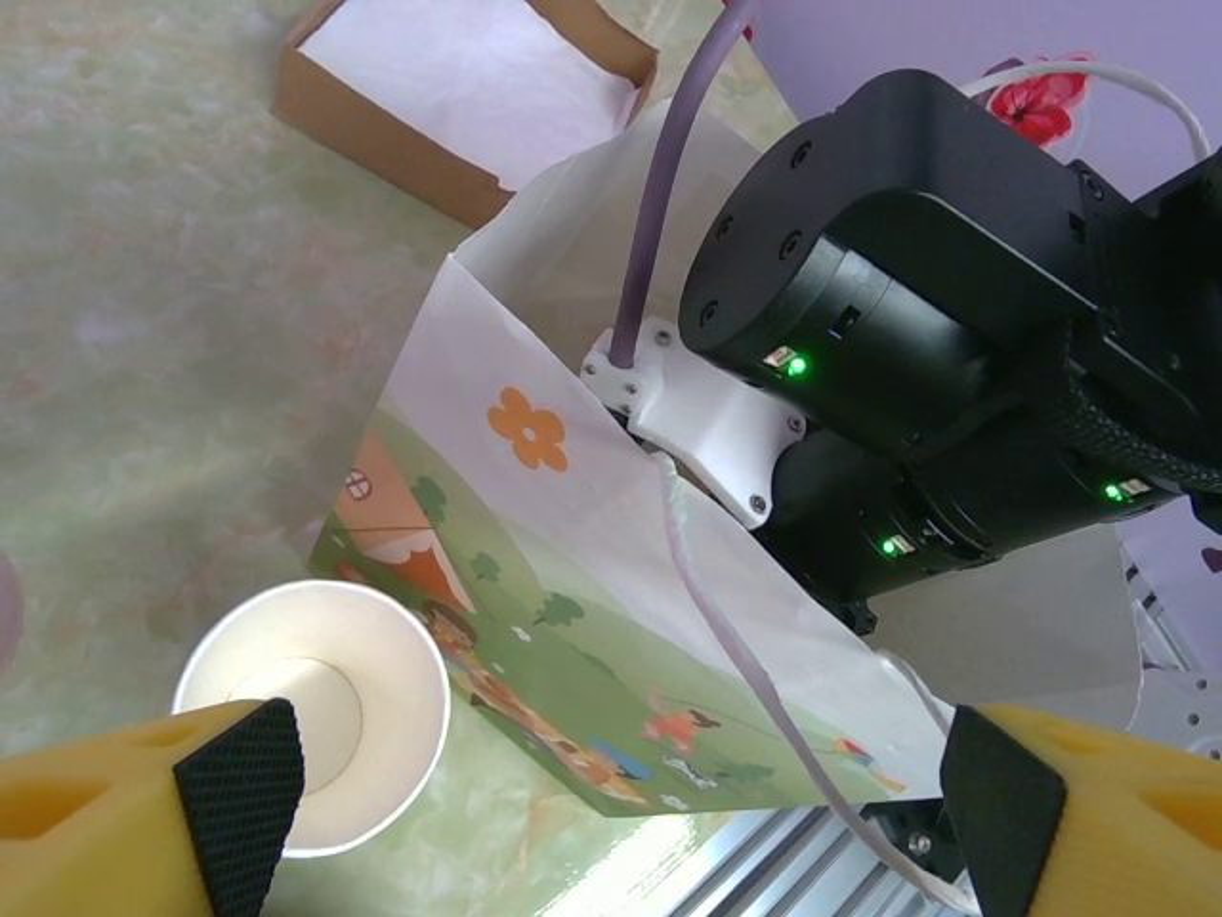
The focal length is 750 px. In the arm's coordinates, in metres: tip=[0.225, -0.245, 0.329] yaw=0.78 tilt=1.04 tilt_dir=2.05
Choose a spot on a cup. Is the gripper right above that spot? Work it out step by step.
Cup: at (337, 648)
Spot straight below the gripper: (328, 780)
Offset right in the image ≈ -0.009 m
Offset up in the image ≈ 0.052 m
Image right, in the arm's axes = (cos(yaw), sin(yaw)) = (cos(0.78), sin(0.78)) = (0.711, 0.703)
Image up, in the arm's axes = (-sin(yaw), cos(yaw)) = (-0.703, 0.711)
Move = offset right × image right + offset up × image up = -0.009 × (0.711, 0.703) + 0.052 × (-0.703, 0.711) = (-0.043, 0.031) m
Target = tip + move = (0.225, -0.245) + (-0.043, 0.031) = (0.182, -0.214) m
Distance to move = √((-0.043)² + 0.031²) = 0.053 m
Lined up (within 0.02 m)? 0.053 ≥ 0.02, so no
